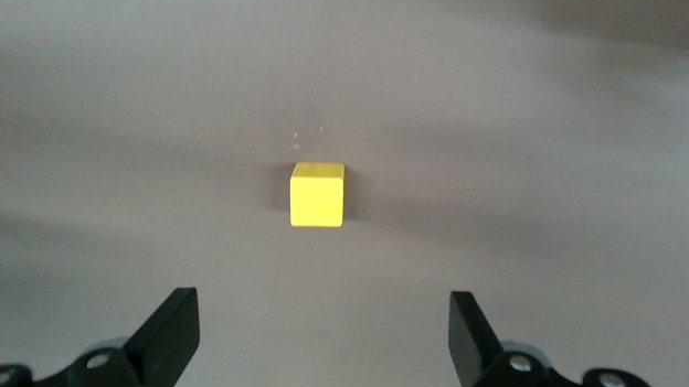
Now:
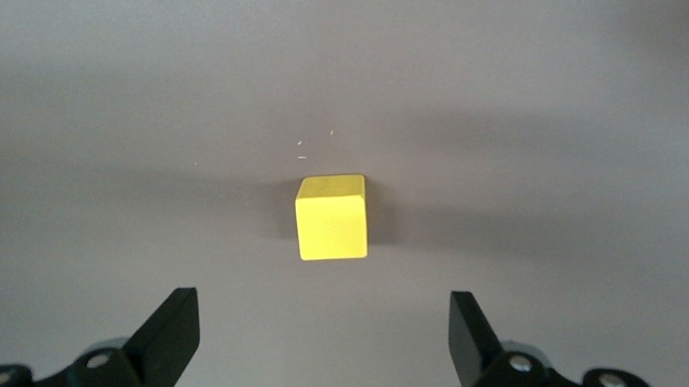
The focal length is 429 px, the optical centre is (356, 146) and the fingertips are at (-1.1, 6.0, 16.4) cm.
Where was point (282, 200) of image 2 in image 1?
[277, 179]
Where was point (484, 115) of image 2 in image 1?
[444, 125]
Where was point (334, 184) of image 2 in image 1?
[320, 169]
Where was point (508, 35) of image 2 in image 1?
[465, 64]
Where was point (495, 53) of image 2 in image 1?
[454, 77]
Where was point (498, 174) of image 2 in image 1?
[452, 172]
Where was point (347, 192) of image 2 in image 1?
[330, 175]
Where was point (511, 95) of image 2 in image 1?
[466, 111]
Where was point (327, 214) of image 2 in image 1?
[314, 190]
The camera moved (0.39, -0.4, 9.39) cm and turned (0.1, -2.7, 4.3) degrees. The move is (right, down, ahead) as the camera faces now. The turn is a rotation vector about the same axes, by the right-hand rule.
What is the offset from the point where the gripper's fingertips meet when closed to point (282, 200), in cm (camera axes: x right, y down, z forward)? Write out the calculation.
In image 1: (277, 179)
Lens distortion: small, but the parallax is too slight for a reliable depth
Depth ≈ 35.5 cm
Right of the camera = (x - centre x) * depth / focal length = (282 - 356) * 35.5 / 429 = -6.1 cm
Down from the camera = (y - centre y) * depth / focal length = (200 - 146) * 35.5 / 429 = 4.5 cm
Offset = (right, down, depth) - fingertips = (-6.1, 4.5, 35.5) - (-1.1, 6.0, 16.4) = (-5.0, -1.5, 19.1) cm
Would closing now pinch that exact spot? no
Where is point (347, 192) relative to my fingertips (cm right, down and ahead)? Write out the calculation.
In image 1: (330, 175)
Lens distortion: small
With the camera's turn undone = (330, 175) rotated by (-0.1, 2.7, -4.3) degrees = (352, 177)
Shift in y = 177 - 192 = -15 px
Pixels from centre = 177 - 146 = 31 px
Depth = (focal length * move down - pixels from centre * move ahead) / shift = (429 * (-0.4) - 31 * 9.39) / (-15) = (-171.6 - 291.09) / (-15) = -462.69 / (-15) = 30.8 cm
Right of the camera = (x - centre x) * depth / focal length = (347 - 356) * 30.8 / 429 = -0.6 cm
Down from the camera = (y - centre y) * depth / focal length = (192 - 146) * 30.8 / 429 = 3.3 cm
Offset = (right, down, depth) - fingertips = (-0.6, 3.3, 30.8) - (-1.1, 6.0, 16.4) = (0.5, -2.7, 14.4) cm
Would closing now pinch that exact spot? no
